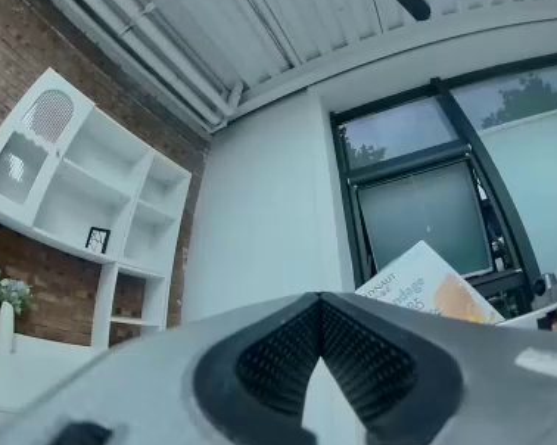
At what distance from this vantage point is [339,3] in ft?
3.64

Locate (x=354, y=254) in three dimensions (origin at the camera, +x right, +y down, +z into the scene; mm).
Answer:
(442, 195, 1268)

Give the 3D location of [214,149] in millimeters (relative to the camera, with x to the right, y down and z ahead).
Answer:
(-626, -682, 2038)

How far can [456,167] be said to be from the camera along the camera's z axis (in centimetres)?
116.6

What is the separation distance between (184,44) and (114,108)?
0.79 metres

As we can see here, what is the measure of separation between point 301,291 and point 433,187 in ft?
3.47

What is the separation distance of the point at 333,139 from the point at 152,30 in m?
1.53

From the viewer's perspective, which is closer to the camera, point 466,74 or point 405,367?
point 405,367

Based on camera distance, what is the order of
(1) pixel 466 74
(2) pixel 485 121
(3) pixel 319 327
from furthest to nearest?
(1) pixel 466 74, (2) pixel 485 121, (3) pixel 319 327

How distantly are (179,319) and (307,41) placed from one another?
2322 mm

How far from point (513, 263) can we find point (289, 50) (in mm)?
2159

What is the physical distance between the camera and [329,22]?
1.26 m

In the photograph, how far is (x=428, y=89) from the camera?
1.38 m

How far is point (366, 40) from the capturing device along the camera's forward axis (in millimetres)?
1333

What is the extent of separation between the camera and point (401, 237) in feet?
4.18

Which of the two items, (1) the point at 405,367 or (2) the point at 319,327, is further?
(2) the point at 319,327

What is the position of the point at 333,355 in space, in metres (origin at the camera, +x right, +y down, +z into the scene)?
(0.025, 0.067, 0.102)

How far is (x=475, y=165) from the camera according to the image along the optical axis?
3.366ft

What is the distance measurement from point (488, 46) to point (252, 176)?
7.165 ft

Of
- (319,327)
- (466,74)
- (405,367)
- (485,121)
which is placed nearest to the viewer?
(405,367)

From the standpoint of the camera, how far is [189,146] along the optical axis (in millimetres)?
1875

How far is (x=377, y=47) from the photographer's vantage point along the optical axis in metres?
1.24
